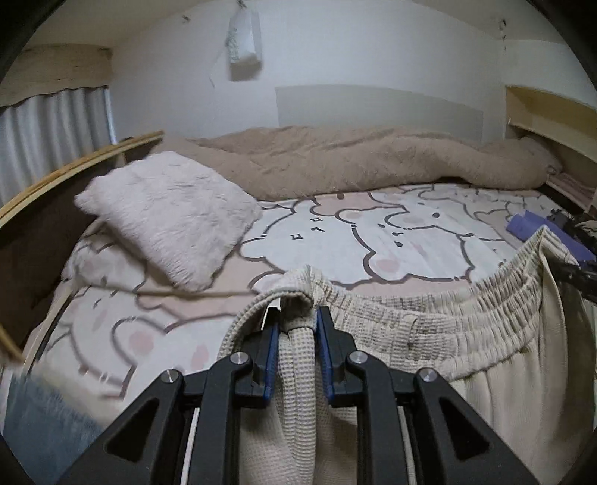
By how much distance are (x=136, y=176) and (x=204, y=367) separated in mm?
426

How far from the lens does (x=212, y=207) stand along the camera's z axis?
47.8 cm

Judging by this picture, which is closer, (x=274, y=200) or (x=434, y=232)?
(x=434, y=232)

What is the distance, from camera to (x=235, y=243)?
1.727 feet

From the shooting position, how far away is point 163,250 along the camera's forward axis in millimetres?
372

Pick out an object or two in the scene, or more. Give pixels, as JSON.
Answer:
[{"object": "beige waffle pants", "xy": [429, 328]}]

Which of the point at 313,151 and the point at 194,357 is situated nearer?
the point at 194,357

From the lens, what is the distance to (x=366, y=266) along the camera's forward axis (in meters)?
0.438

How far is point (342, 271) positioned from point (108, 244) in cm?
55.0

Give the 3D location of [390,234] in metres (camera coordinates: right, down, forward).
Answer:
(0.231, -0.050, 0.525)

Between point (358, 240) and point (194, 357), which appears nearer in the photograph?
point (194, 357)

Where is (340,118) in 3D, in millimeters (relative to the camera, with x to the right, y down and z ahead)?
(195, -606, 876)

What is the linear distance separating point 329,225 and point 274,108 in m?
0.649

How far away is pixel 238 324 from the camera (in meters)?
0.100

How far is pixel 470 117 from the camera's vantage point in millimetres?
807

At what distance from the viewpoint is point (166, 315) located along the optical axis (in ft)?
1.195

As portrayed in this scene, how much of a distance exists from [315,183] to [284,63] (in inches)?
23.54

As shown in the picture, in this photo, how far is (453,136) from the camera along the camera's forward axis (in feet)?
2.390
